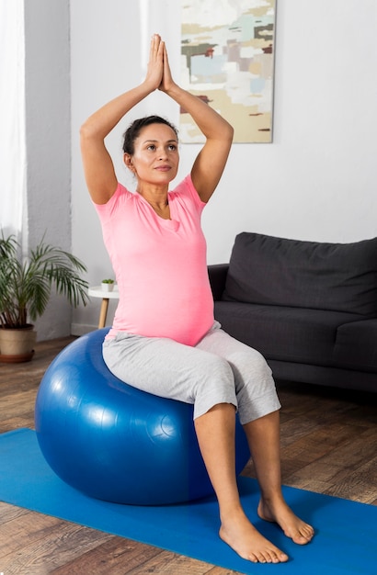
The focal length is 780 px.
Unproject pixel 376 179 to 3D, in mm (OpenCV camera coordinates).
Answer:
(982, -564, 4094)

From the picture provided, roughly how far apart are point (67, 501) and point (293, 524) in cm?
70

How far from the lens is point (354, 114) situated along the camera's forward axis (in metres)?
4.13

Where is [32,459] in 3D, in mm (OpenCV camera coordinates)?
(-550, 609, 2768)

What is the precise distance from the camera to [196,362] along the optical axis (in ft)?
7.07

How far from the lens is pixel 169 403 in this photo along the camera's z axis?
2252 millimetres

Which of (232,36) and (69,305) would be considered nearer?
(232,36)

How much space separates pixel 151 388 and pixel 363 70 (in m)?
2.54

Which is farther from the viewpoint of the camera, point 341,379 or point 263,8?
point 263,8

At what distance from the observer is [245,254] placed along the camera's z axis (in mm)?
4152

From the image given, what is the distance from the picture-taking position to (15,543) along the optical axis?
6.92 feet

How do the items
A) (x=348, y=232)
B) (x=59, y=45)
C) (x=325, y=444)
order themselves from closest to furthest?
(x=325, y=444) → (x=348, y=232) → (x=59, y=45)

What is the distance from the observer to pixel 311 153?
4.30 m

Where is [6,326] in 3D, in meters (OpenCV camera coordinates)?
(-1.07, 0.23, 4.62)

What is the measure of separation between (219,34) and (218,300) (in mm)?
1555

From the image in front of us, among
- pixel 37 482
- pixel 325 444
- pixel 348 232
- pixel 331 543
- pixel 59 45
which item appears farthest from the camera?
pixel 59 45

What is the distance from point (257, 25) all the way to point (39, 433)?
2828 millimetres

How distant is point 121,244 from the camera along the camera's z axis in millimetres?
2359

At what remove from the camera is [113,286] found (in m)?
4.62

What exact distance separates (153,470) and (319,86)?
2.70 metres

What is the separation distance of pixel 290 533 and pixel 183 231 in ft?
3.08

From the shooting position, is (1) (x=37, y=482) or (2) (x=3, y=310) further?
(2) (x=3, y=310)

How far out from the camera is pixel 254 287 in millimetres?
4062
